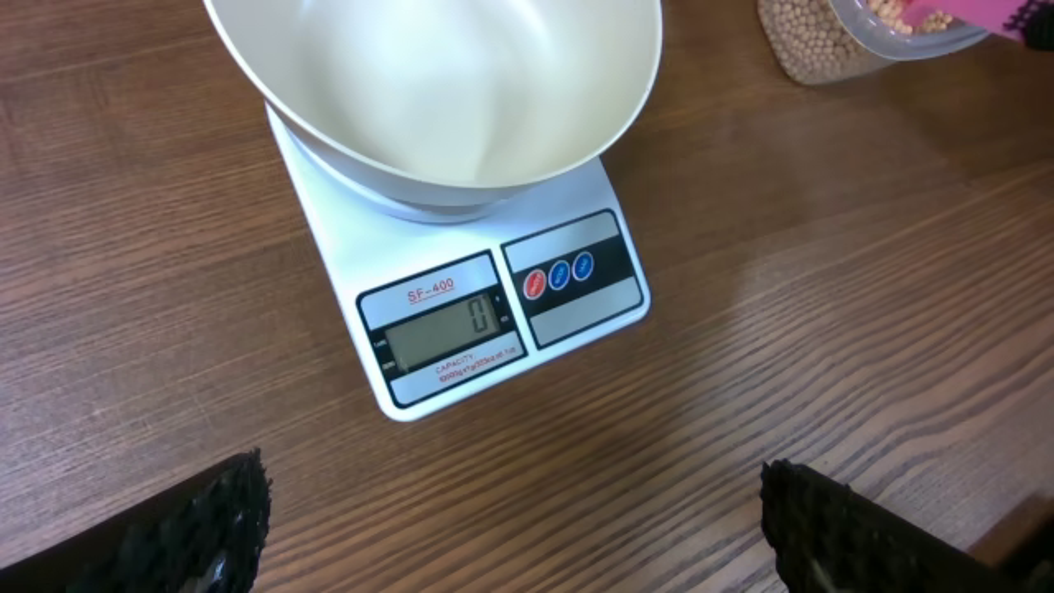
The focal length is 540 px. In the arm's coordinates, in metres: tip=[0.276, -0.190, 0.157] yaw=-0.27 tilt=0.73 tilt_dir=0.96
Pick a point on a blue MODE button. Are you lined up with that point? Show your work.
Blue MODE button: at (583, 262)
Going straight down, the gripper lands at: (423, 443)
Error right in the image ≈ 0.076 m
Error up in the image ≈ 0.090 m
Image right, in the arm's axes = (cos(yaw), sin(yaw)) = (cos(-0.27), sin(-0.27)) = (0.964, -0.267)
Image up, in the arm's axes = (-sin(yaw), cos(yaw)) = (0.267, 0.964)
Move = error right × image right + error up × image up = 0.076 × (0.964, -0.267) + 0.090 × (0.267, 0.964) = (0.097, 0.066) m
Target = tip + move = (0.276, -0.190) + (0.097, 0.066) = (0.373, -0.124) m
Distance to move = √(0.097² + 0.066²) = 0.117 m
Lined up (within 0.02 m)? 0.117 ≥ 0.02, so no
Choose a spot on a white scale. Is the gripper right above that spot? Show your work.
White scale: at (473, 297)
Going straight down, the gripper lands at: (423, 443)
Error right in the image ≈ 0.017 m
Error up in the image ≈ 0.068 m
Image right, in the arm's axes = (cos(yaw), sin(yaw)) = (cos(-0.27), sin(-0.27)) = (0.964, -0.267)
Image up, in the arm's axes = (-sin(yaw), cos(yaw)) = (0.267, 0.964)
Move = error right × image right + error up × image up = 0.017 × (0.964, -0.267) + 0.068 × (0.267, 0.964) = (0.035, 0.061) m
Target = tip + move = (0.276, -0.190) + (0.035, 0.061) = (0.311, -0.129) m
Distance to move = √(0.035² + 0.061²) = 0.070 m
Lined up (within 0.02 m)? 0.070 ≥ 0.02, so no
